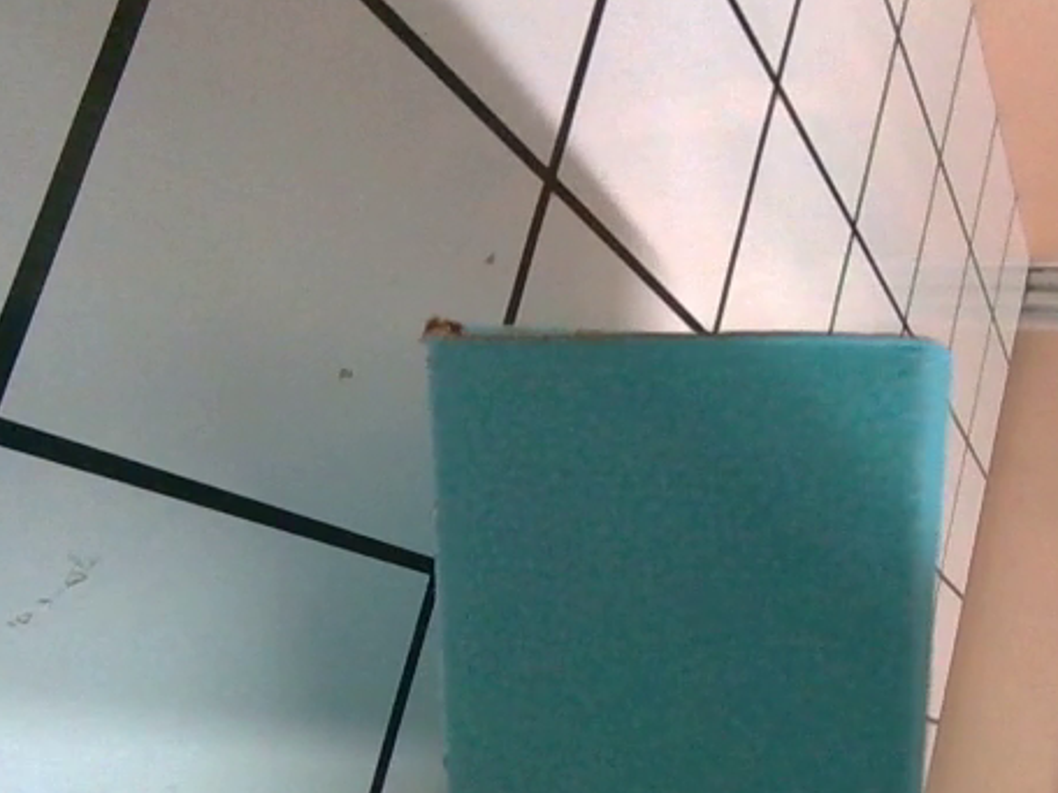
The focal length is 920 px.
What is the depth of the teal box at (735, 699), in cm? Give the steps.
Physical size ≈ 2.9 cm
Edge pixels: (446, 699), (924, 699)
Size in the image = 924 − 446 = 478 px
Distance from the camera = focal length × physical size / size in the image = 920 × 2.9 / 478 = 5.6 cm
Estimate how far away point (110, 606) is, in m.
0.149
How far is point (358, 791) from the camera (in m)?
0.201
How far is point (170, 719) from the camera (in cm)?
16.1
